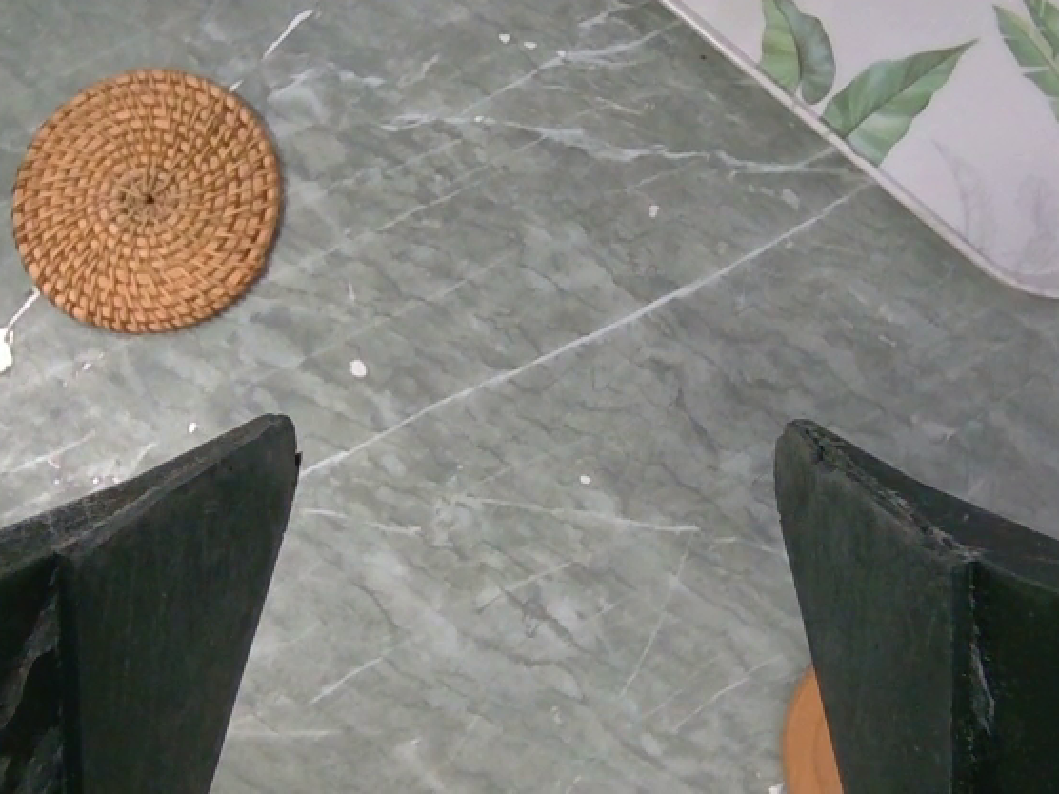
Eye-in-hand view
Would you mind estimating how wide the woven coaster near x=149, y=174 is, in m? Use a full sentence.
The woven coaster near x=149, y=174 is roughly 0.108 m across.
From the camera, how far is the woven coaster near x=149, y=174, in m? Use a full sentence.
The camera is separated from the woven coaster near x=149, y=174 by 0.326 m.
